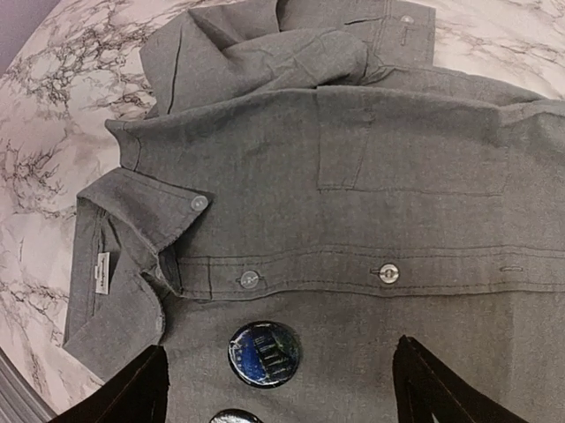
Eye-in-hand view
Q: If this photo were printed and then turned round through a full circle, which side would the white button at pixel (389,273) be on, left or right? Format: JSON
A: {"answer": "right"}
Q: A guess about which side of the pale button at pixel (199,203) the white button at pixel (389,273) is on turned out incorrect. Which side was guessed, right or left? Format: JSON
A: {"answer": "left"}
